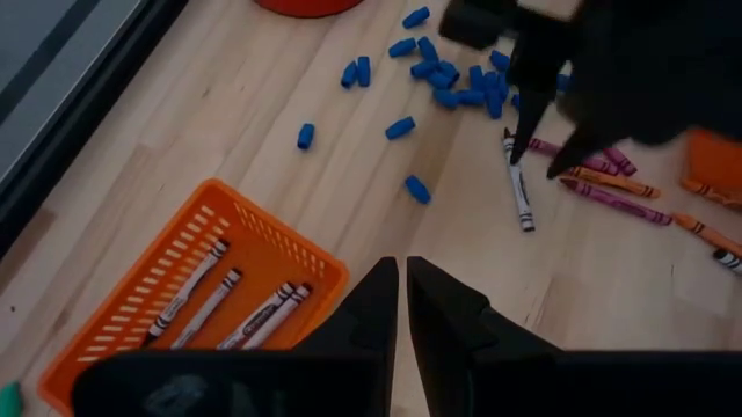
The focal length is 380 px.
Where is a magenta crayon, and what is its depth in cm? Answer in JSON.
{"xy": [586, 190], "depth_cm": 30.5}
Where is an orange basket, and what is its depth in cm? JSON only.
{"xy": [276, 258], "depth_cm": 28.1}
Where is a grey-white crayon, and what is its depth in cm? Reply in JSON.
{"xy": [261, 314], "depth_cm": 26.5}
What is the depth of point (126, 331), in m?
0.243
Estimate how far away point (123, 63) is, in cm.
30.8
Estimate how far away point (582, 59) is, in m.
0.176
